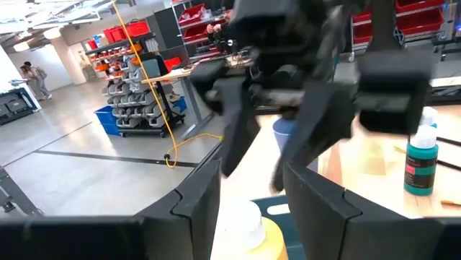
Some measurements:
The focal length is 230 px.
Which direction in the picture, left or right, would the blue cup travel if it were pushed directly toward the gripper?
[A] left
[B] right
[A] left
Where would you grab the small teal-banded bottle located at (421, 147), its right or left side, to pull it in toward the middle of the image?
[A] left
[B] right
[A] left
Is the blue cup the wrong answer to 'which is more to the right in this image, the blue cup or the small teal-banded bottle located at (421, 147)?'
[A] yes
[B] no
[A] yes
